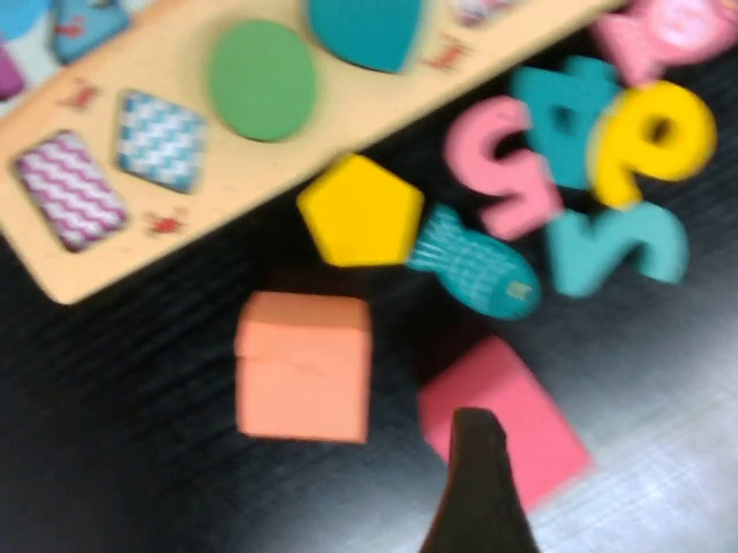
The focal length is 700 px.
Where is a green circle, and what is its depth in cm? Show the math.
Position in the image: (262, 82)
Endpoints: (208, 80), (317, 80)
Size in the image = 317 - 208 = 109 px
Actual size ≈ 3.4 cm
Distance from the camera = focal length × actual size / size in the image = 700 × 3.4 / 109 = 21.8 cm
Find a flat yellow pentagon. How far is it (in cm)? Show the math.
Position in the image: (361, 211)
Endpoints: (308, 186), (410, 249)
Size in the image = √((410 - 308)² + (249 - 186)²) = 120 px
Actual size ≈ 3.9 cm
Distance from the camera = focal length × actual size / size in the image = 700 × 3.9 / 120 = 22.8 cm
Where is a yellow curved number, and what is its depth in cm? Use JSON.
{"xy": [650, 131], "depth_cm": 22.7}
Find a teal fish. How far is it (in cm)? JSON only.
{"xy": [475, 269], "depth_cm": 23.1}
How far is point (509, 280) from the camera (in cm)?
23.0
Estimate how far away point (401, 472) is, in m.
0.248
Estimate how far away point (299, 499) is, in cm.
25.0
